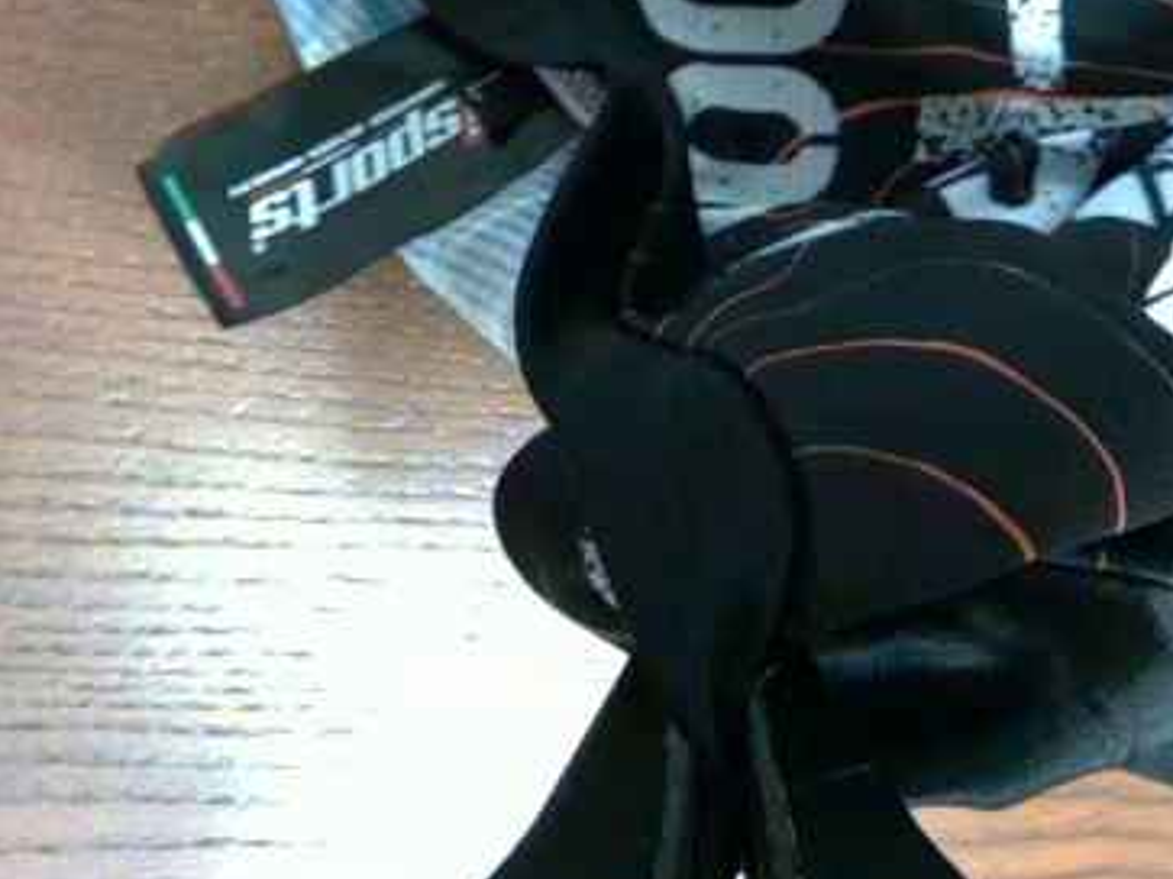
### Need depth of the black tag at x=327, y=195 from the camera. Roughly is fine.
14cm

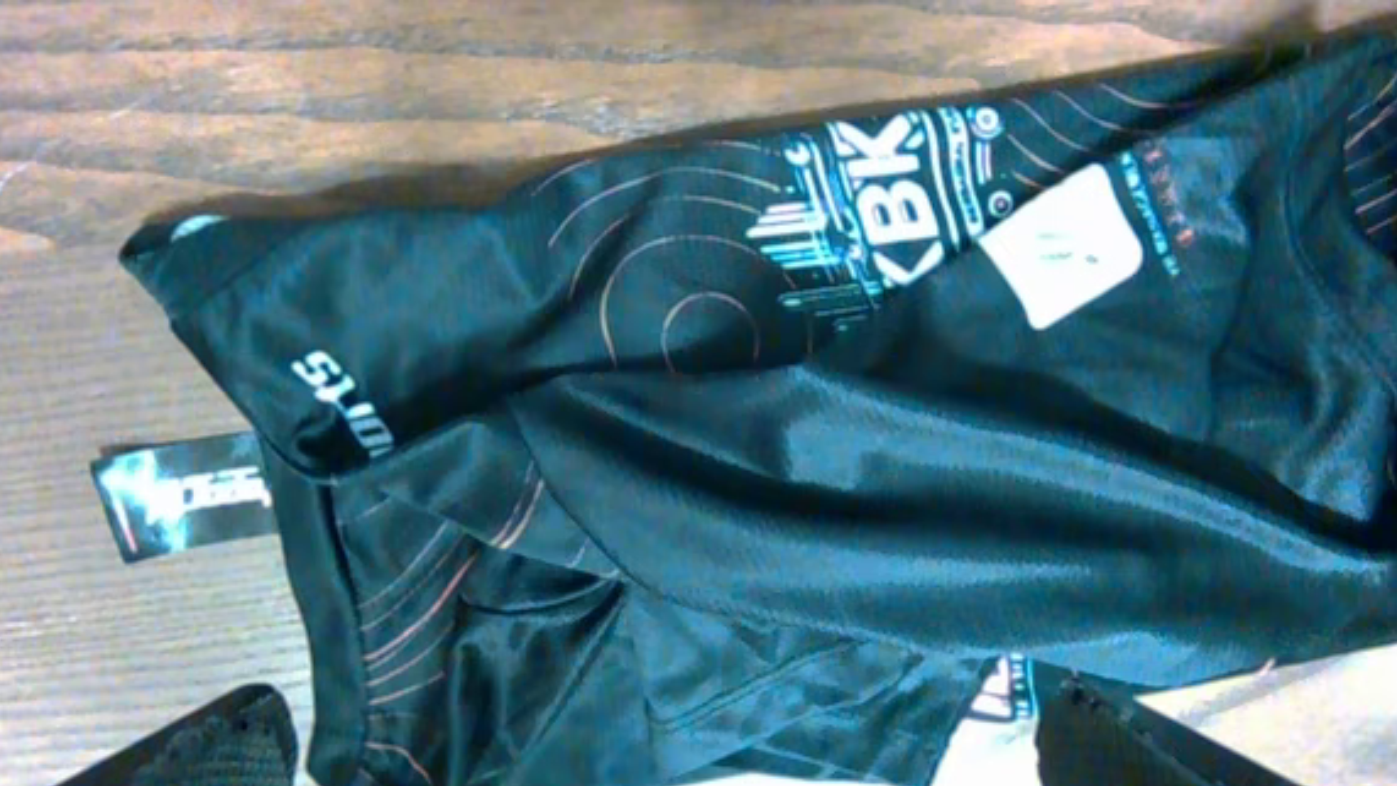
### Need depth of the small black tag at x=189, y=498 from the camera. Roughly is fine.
22cm

